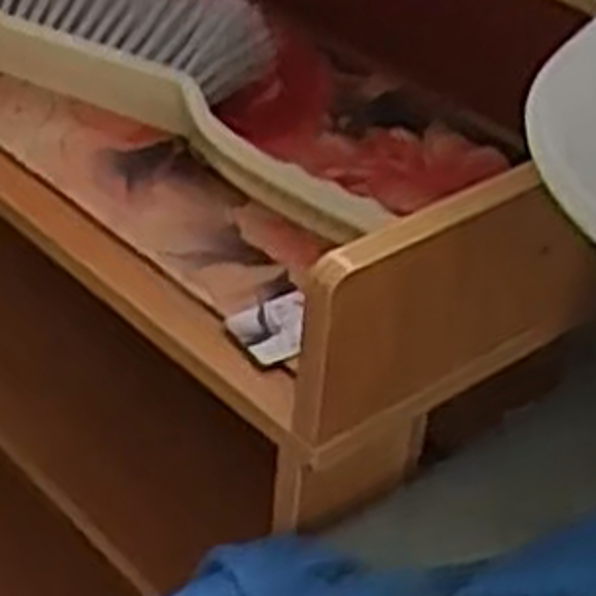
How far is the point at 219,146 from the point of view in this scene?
650 millimetres

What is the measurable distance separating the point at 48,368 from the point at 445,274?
1.295 feet

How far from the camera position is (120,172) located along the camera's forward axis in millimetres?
672

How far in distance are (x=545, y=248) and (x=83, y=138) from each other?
25.0cm

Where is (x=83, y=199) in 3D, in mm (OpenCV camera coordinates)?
(-98, -45, 637)

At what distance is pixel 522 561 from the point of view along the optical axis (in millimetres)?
506

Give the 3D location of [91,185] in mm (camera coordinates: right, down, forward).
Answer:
(-96, -52, 649)

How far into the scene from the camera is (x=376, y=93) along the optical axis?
73.0cm

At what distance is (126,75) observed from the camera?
2.206 feet

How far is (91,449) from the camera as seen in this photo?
0.86 meters

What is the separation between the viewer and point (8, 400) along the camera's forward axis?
0.88 metres

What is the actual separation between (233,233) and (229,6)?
133 mm

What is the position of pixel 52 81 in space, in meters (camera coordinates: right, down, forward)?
(-0.125, -0.111, 0.710)

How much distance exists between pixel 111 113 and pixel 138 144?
0.087 feet

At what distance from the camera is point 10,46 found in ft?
2.34

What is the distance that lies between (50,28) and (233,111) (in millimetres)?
102

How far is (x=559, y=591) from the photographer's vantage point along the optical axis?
0.51m
